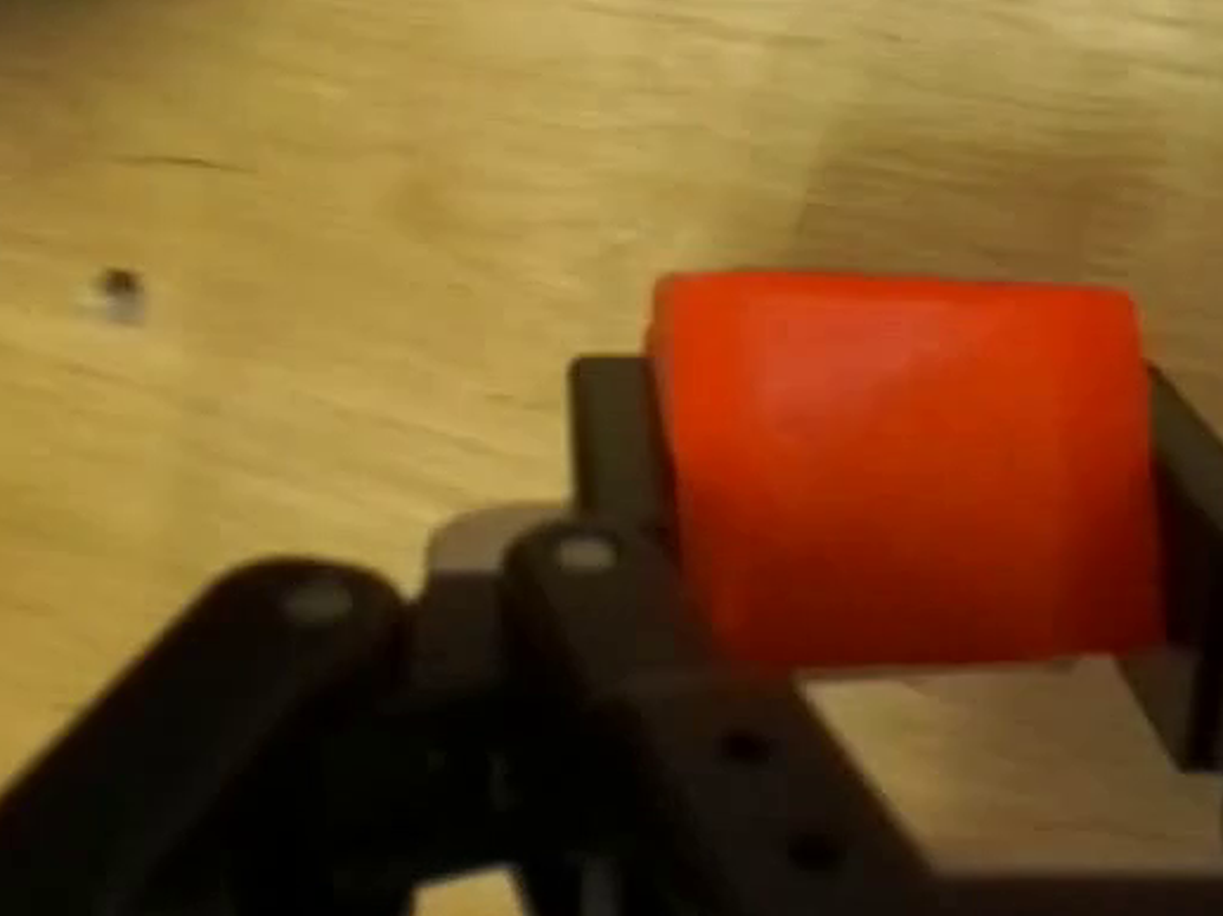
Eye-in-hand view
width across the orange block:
4 cm.
